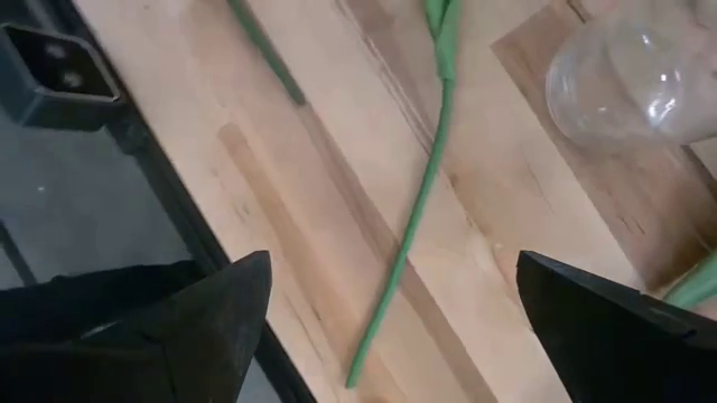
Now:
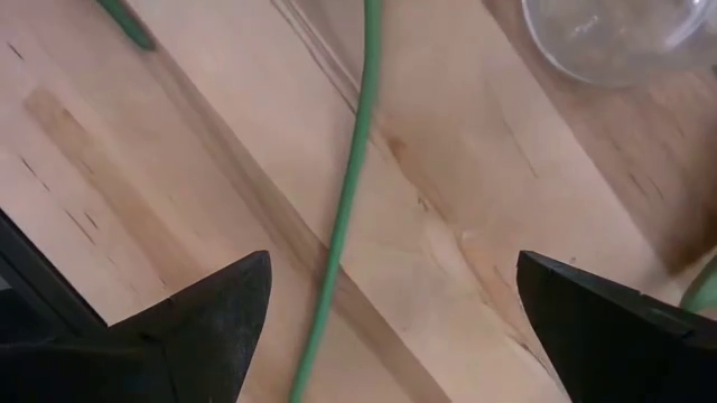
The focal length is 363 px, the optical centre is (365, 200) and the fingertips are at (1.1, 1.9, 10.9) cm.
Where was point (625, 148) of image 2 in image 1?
[617, 196]
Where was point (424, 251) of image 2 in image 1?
[467, 254]
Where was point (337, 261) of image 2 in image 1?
[405, 254]
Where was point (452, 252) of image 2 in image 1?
[487, 257]
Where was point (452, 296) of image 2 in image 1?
[485, 289]
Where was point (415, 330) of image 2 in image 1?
[456, 312]
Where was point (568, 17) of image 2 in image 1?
[577, 106]
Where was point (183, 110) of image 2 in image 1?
[317, 145]
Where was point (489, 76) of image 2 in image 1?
[521, 140]
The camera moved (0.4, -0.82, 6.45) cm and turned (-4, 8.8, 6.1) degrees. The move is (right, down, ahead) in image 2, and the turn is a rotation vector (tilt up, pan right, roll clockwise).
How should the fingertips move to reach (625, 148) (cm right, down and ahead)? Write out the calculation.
Same point in image 1: (617, 196)
Lens distortion: small
Without the rotation = (617, 196) rotated by (4, -8.8, -6.1) degrees = (540, 150)
Shift in x = 540 - 625 = -85 px
Pixels from centre = 540 - 365 = 175 px
Depth = (focal length * move right - pixels from centre * move ahead) / shift = (363 * 0.4 - 175 * 6.45) / (-85) = (145.2 - 1128.75) / (-85) = -983.55 / (-85) = 11.6 cm
Right of the camera = (x - centre x) * depth / focal length = (625 - 365) * 11.6 / 363 = 8.3 cm
Down from the camera = (y - centre y) * depth / focal length = (148 - 200) * 11.6 / 363 = -1.7 cm
From the fingertips = (right, down, depth) - fingertips = (8.3, -1.7, 11.6) - (1.1, 1.9, 10.9) = (7.2, -3.6, 0.7) cm
If I closed now, would that point be between the fingertips? no
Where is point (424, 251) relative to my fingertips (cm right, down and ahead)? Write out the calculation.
Same point in image 1: (467, 254)
Lens distortion: small
Without the rotation = (467, 254) rotated by (4, -8.8, -6.1) degrees = (412, 219)
Shift in y = 219 - 251 = -32 px
Pixels from centre = 219 - 200 = 19 px
Depth = (focal length * move down - pixels from centre * move ahead) / shift = (363 * (-0.82) - 19 * 6.45) / (-32) = (-297.66 - 122.55) / (-32) = -420.21 / (-32) = 13.1 cm
Right of the camera = (x - centre x) * depth / focal length = (424 - 365) * 13.1 / 363 = 2.1 cm
Down from the camera = (y - centre y) * depth / focal length = (251 - 200) * 13.1 / 363 = 1.8 cm
From the fingertips = (right, down, depth) - fingertips = (2.1, 1.8, 13.1) - (1.1, 1.9, 10.9) = (1.0, -0.1, 2.2) cm
If I closed now, would that point be between the fingertips? no
